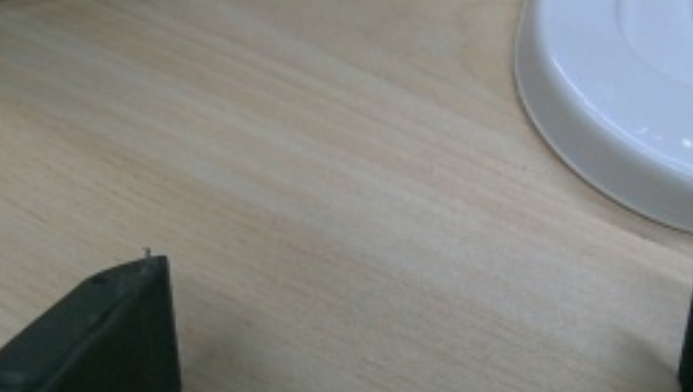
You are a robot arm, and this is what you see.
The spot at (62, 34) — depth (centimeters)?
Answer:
Roughly 14.7 cm from the viewpoint.
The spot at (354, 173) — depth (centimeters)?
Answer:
Roughly 12.2 cm from the viewpoint.
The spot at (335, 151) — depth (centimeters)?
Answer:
Roughly 12.5 cm from the viewpoint.
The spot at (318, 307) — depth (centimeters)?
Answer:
Roughly 10.6 cm from the viewpoint.
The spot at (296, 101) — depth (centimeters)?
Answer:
Roughly 13.3 cm from the viewpoint.
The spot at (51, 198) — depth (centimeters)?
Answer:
Roughly 12.2 cm from the viewpoint.
